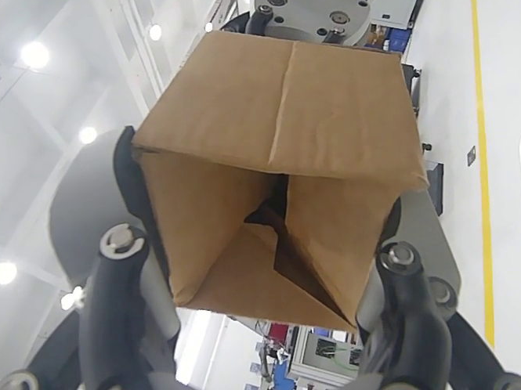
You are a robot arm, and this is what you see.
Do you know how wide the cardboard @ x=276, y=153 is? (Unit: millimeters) Somewhere near 76 mm.
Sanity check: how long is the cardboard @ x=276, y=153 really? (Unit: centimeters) Probably 11.2 cm.
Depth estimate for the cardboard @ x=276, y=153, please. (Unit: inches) 4.1 in, roughly.
